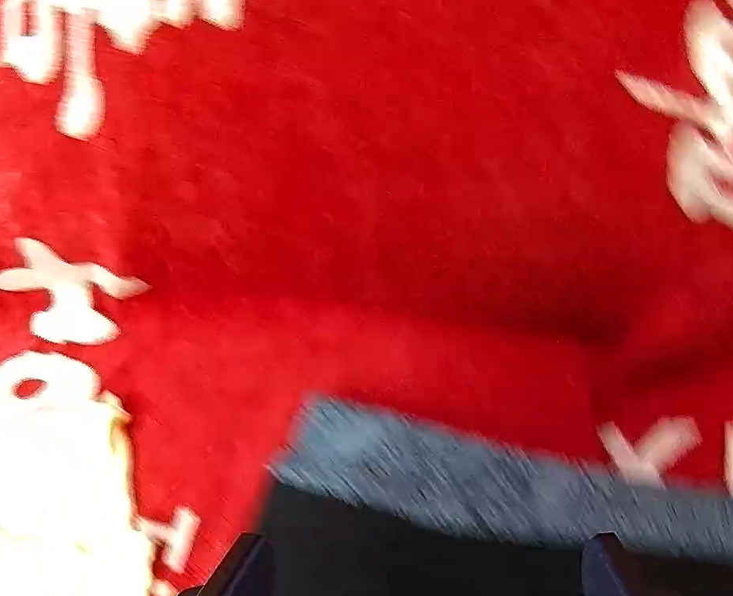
Find the distance between the spot at pixel [434, 506] and the camera. I need it in centimetres. Just the number.
18.3
Depth reading at the spot at pixel [664, 220]? I need it in centimetres. Just the number.
17.7
Estimate the distance that separates the spot at pixel [40, 481] and the red blanket located at [424, 200]. I need it in centimetres. Just the number.
25.8
What depth would a depth sensor at the camera report for the spot at pixel [161, 62]? I need it in centimetres. Just the number.
17.7
Which is at a greater distance from the camera, the red blanket located at [424, 200] or the spot at pixel [654, 34]?
red blanket located at [424, 200]
For the log: distance between the spot at pixel [434, 506] and the spot at pixel [161, 62]? I need it in centimetres. Just the number.
21.9
Estimate the camera's range to the spot at pixel [553, 131]. I need it in centimetres. Just the number.
17.1
Say the depth of the spot at pixel [40, 481]. I need it in centimetres. Just the number.
22.7
